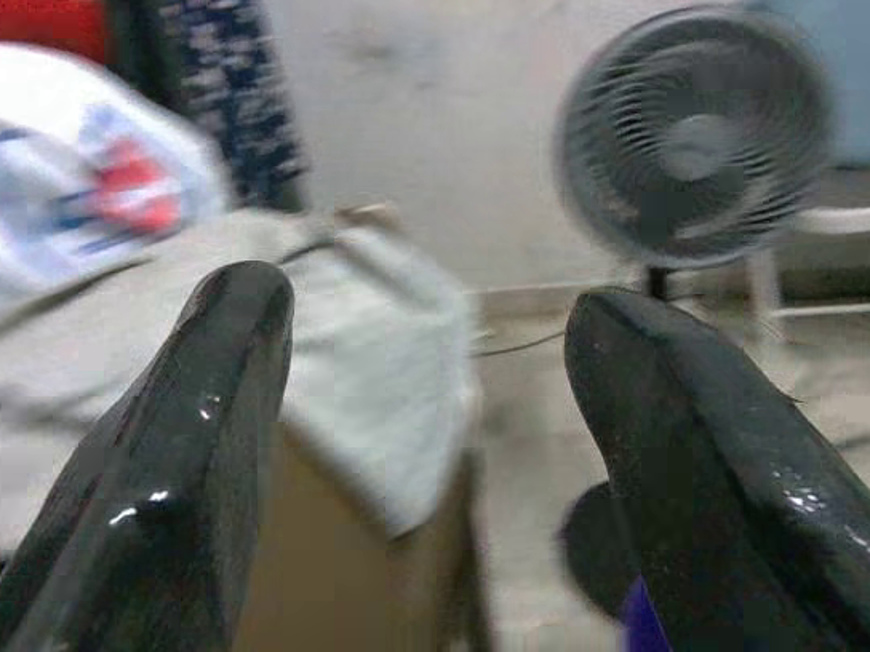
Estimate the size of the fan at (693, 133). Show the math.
True span ~ 25.9 cm
Edges: (636, 26), (755, 249)
Apparent span = sqrt((755 - 636)**2 + (249 - 26)**2) = 253 px
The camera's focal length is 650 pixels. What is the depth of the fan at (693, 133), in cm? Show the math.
Depth = focal length * true span / apparent span = 650 * 25.9 / 253 = 66.5 cm
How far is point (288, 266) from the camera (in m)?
0.39
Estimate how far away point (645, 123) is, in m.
0.65
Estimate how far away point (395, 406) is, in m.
0.35
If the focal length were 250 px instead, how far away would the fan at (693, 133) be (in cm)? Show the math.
Depth = focal length * true span / apparent span = 250 * 25.9 / 253 = 25.6 cm
